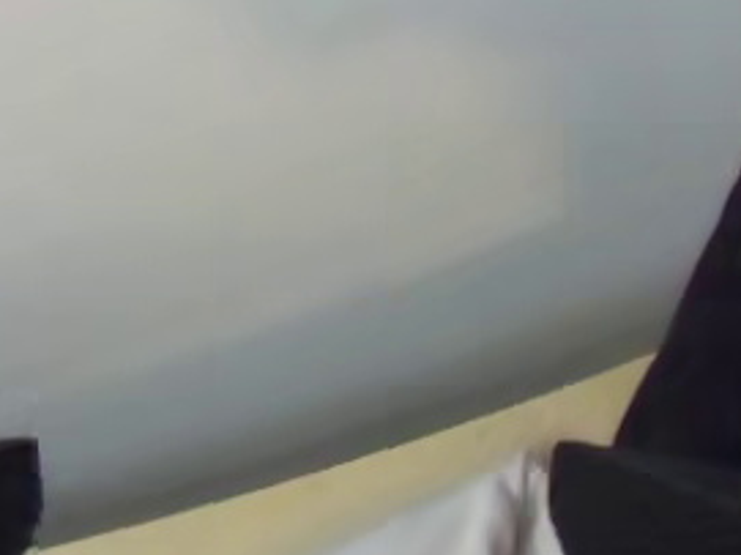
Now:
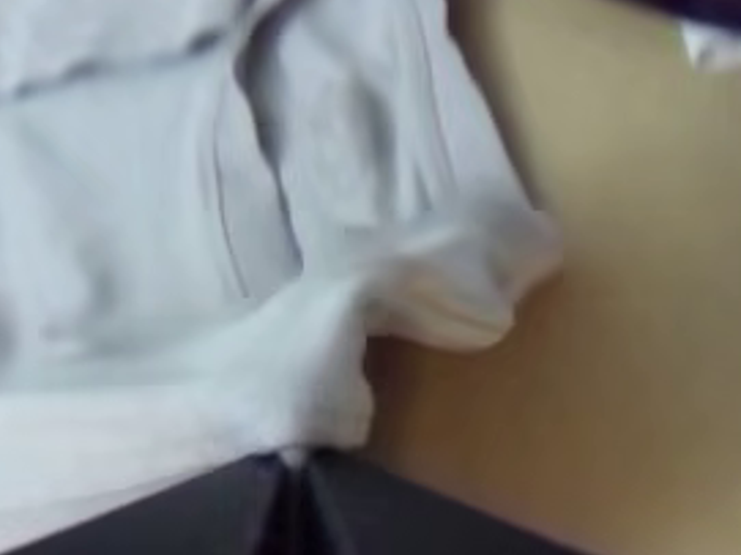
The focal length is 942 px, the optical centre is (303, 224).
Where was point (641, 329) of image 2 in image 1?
out of view
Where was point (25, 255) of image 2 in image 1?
out of view
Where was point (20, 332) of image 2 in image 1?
out of view
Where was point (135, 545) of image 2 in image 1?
on the gripper
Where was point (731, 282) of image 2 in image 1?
out of view
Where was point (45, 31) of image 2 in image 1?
out of view
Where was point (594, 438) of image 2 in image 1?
out of view
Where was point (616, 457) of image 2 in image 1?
out of view
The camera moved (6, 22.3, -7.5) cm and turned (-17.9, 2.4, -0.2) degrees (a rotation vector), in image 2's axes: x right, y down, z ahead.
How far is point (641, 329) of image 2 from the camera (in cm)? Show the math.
Same point in image 1: out of view, so can't triangulate
Depth by eye ≈ 23.6 cm
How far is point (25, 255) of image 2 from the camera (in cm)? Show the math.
Same point in image 1: out of view, so can't triangulate
Depth by eye ≈ 33.7 cm
